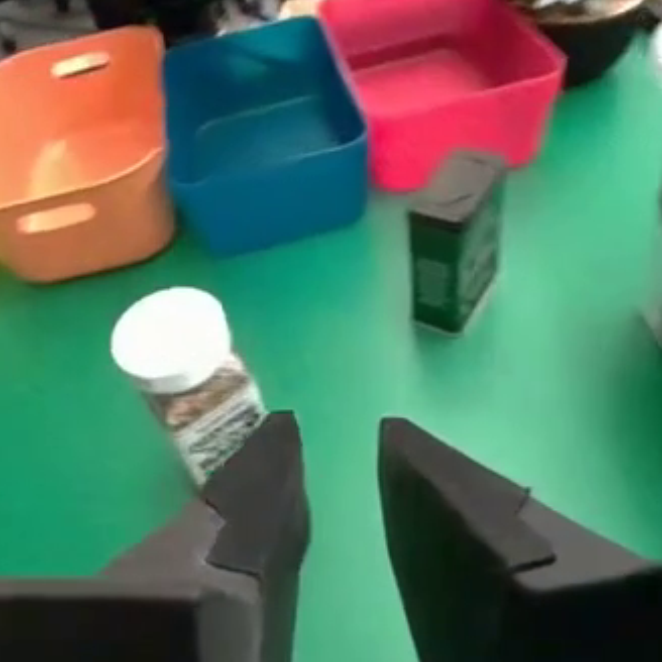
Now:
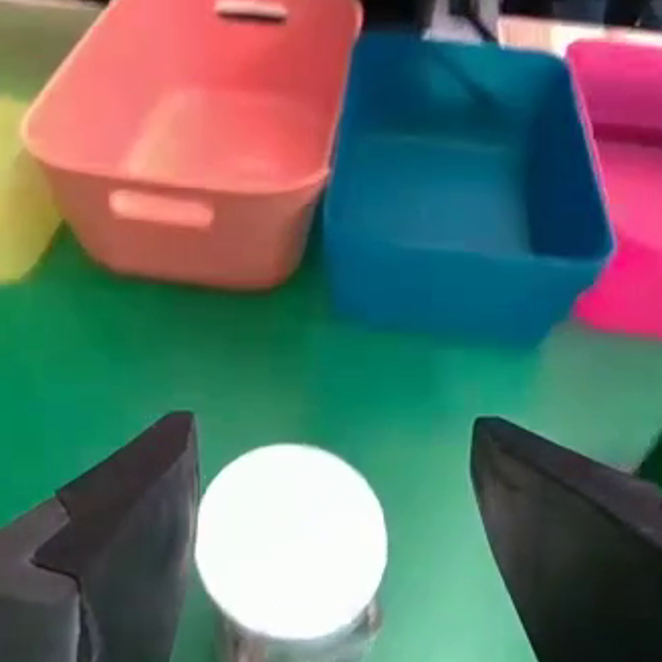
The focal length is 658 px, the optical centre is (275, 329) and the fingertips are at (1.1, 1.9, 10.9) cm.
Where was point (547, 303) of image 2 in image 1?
[349, 178]
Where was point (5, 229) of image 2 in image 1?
out of view
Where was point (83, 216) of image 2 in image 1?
[5, 245]
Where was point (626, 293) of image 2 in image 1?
[401, 154]
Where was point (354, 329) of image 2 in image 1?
[229, 257]
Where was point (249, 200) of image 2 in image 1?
[112, 185]
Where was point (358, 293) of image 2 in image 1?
[220, 230]
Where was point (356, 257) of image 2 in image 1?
[207, 202]
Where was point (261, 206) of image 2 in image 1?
[123, 187]
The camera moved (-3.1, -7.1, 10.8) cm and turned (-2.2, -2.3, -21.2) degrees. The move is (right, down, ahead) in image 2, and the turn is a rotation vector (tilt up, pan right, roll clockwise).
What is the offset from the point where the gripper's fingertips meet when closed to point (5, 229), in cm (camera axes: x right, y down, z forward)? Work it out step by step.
Same point in image 1: out of view, so can't triangulate
Depth by eye ≈ 31.4 cm
Right of the camera = (x - centre x) · depth / focal length = (5 - 275) · 31.4 / 658 = -12.9 cm
Down from the camera = (y - centre y) · depth / focal length = (229 - 329) · 31.4 / 658 = -4.8 cm
Offset = (right, down, depth) - fingertips = (-12.9, -4.8, 31.4) - (1.1, 1.9, 10.9) = (-14.0, -6.7, 20.5) cm
Between the fingers? no
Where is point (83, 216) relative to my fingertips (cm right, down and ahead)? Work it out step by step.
Same point in image 1: (5, 245)
Lens distortion: small
With the camera's turn undone = (5, 245) rotated by (2.2, 2.3, 21.2) degrees = (85, 134)
Parallax in y = 134 - 216 = -82 px
Pixels from centre = 134 - 329 = -195 px
Depth = (focal length · move down - pixels from centre · move ahead) / parallax = (658 · (-7.1) - (-195) · 10.8) / (-82) = (-4671.8 - (-2106)) / (-82) = -2565.8 / (-82) = 31.3 cm
Right of the camera = (x - centre x) · depth / focal length = (83 - 275) · 31.3 / 658 = -9.1 cm
Down from the camera = (y - centre y) · depth / focal length = (216 - 329) · 31.3 / 658 = -5.4 cm
Offset = (right, down, depth) - fingertips = (-9.1, -5.4, 31.3) - (1.1, 1.9, 10.9) = (-10.2, -7.3, 20.4) cm
Between the fingers? no
